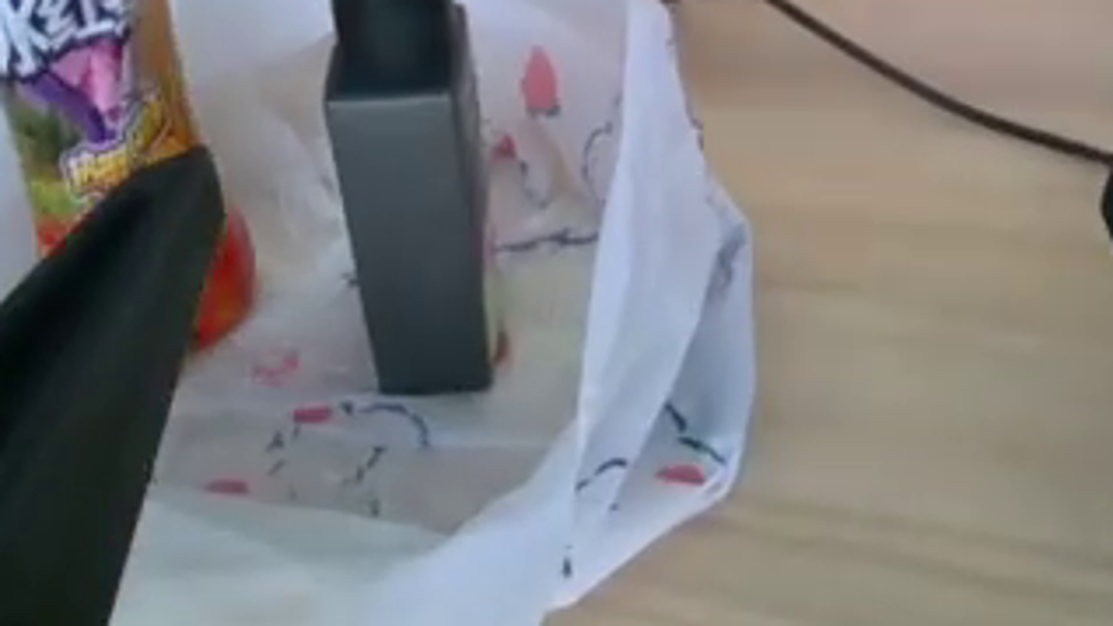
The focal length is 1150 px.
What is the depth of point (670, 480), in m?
0.276
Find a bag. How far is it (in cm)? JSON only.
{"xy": [376, 526], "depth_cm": 28.5}
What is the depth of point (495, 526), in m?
0.243
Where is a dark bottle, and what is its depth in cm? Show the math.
Position in the image: (400, 68)
Edges: (333, 147), (476, 131)
Span in the image = √((476 − 333)² + (147 − 131)²) = 144 px
Real span ≈ 3.3 cm
Distance = focal length × real span / span in the image = 1150 × 3.3 / 144 = 26.4 cm
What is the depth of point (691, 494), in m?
0.275
